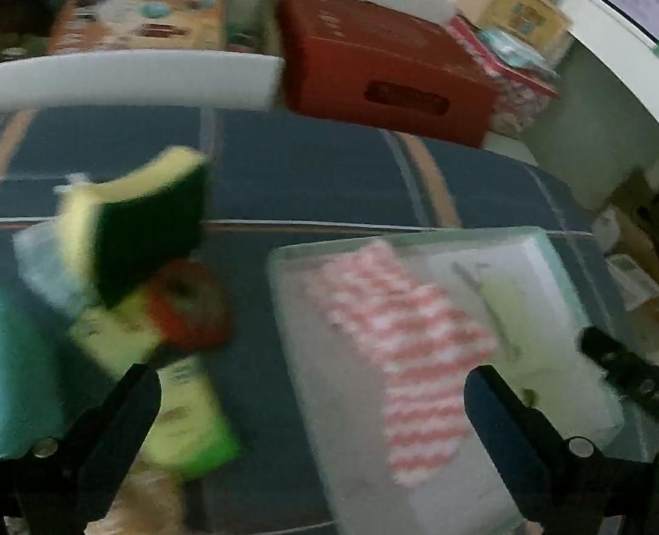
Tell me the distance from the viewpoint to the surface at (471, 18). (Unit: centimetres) 57.0 cm.
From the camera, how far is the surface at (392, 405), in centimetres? 23.6 cm.
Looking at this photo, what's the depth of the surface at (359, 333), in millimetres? 255 mm.
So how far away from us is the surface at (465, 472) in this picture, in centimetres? 23.2 cm.
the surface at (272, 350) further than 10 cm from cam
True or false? True.
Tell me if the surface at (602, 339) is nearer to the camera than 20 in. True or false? True.
